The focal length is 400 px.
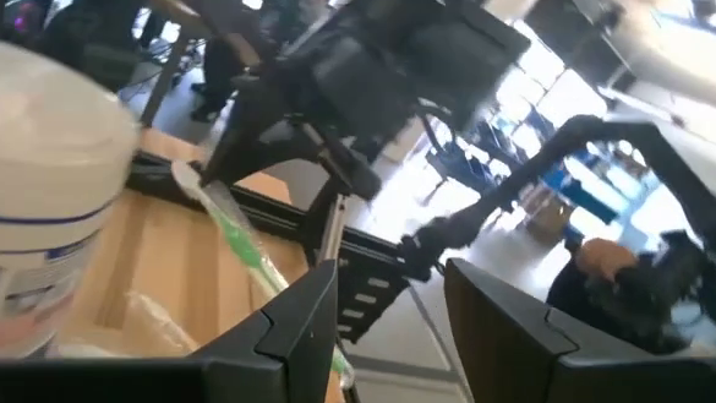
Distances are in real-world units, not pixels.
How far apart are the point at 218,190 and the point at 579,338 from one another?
0.246 meters

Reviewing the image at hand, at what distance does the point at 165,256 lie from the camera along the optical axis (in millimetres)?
450

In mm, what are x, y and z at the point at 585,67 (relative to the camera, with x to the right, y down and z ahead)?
(2631, -1543, 4520)

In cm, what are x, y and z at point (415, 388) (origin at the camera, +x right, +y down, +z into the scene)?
(27.1, 88.2, 186.6)

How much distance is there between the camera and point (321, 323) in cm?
7.7

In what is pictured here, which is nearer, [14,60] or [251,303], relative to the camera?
[14,60]

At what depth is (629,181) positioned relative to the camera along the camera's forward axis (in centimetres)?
442.2

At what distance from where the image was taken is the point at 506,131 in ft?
15.910

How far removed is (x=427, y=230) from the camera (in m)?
0.739

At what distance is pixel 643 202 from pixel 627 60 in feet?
5.281

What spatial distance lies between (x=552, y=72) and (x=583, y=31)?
0.531m

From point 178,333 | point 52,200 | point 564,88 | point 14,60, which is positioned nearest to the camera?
point 52,200

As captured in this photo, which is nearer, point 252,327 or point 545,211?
point 252,327

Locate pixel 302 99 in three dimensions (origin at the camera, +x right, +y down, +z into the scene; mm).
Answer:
(-36, -66, 258)

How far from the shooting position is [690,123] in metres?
4.300

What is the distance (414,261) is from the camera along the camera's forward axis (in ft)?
2.451

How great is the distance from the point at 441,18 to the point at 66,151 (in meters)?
0.228

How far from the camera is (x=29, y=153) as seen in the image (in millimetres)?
161

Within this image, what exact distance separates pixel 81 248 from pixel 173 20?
1637 mm

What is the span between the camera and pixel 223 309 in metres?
0.437

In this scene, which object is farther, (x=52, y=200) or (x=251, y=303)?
(x=251, y=303)

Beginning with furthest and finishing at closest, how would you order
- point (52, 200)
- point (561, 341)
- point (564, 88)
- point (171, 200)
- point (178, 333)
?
point (564, 88), point (171, 200), point (178, 333), point (52, 200), point (561, 341)

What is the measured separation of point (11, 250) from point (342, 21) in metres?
0.221
